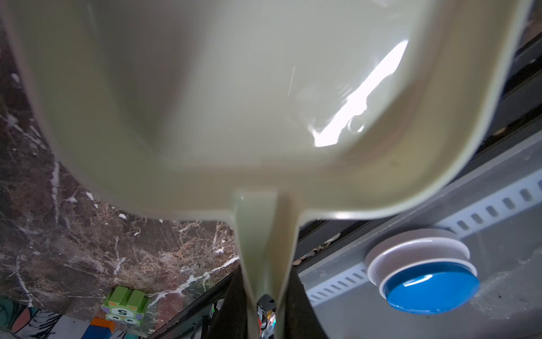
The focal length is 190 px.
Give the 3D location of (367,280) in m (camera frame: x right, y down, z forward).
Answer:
(0.118, 0.126, 0.220)

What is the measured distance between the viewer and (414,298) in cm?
16.8

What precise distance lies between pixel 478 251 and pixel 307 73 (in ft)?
0.827

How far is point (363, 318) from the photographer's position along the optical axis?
0.278 m

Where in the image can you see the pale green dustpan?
(235, 102)

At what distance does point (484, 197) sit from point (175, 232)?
10.69 inches

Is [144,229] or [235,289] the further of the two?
[144,229]

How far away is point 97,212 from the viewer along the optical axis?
0.597 feet

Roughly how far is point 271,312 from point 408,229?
18.3 centimetres

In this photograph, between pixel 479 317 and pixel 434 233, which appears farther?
pixel 479 317

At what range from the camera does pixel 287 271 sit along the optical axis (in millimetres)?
75

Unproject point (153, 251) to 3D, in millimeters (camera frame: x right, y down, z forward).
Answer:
(-126, 91, 213)

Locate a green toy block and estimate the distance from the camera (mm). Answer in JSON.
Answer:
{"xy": [126, 305], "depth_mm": 253}

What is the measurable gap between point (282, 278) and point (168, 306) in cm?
31.2

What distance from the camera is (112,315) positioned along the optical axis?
0.271m

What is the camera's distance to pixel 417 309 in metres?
0.174

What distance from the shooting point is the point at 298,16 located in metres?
0.060

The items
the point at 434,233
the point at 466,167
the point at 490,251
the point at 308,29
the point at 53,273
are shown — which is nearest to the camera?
the point at 308,29

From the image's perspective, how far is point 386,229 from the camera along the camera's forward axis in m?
0.175
